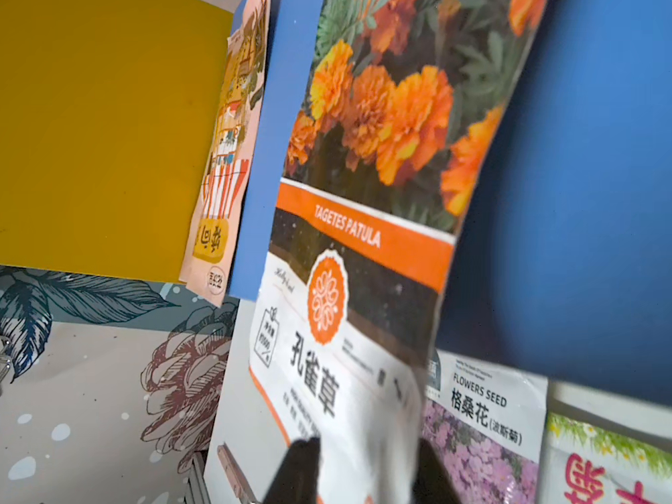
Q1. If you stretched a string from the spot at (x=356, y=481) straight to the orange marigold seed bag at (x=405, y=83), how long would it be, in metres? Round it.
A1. 0.09 metres

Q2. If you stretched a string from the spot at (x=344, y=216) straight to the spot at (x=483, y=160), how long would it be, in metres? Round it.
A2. 0.05 metres

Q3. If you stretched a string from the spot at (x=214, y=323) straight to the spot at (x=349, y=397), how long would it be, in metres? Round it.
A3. 0.69 metres

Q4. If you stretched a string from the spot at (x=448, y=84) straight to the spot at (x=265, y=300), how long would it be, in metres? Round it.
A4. 0.11 metres

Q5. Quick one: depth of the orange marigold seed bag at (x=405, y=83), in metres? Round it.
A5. 0.11 metres

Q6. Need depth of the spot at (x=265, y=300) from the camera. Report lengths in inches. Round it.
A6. 7 inches

